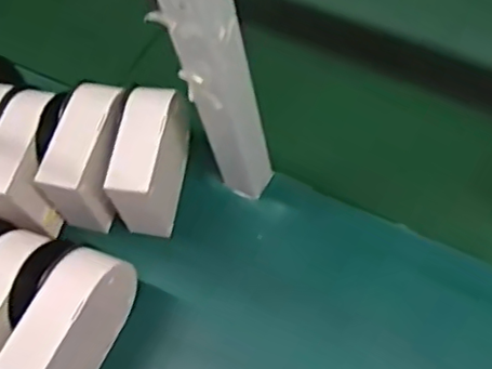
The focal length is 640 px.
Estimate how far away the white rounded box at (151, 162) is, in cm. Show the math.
Endpoints: (164, 88), (133, 232)
Actual size ≈ 14.7 cm
Size in pixels = √((164 - 133)² + (232 - 88)²) = 147 px
Depth = focal length · actual size / size in pixels = 640 · 14.7 / 147 = 64.0 cm
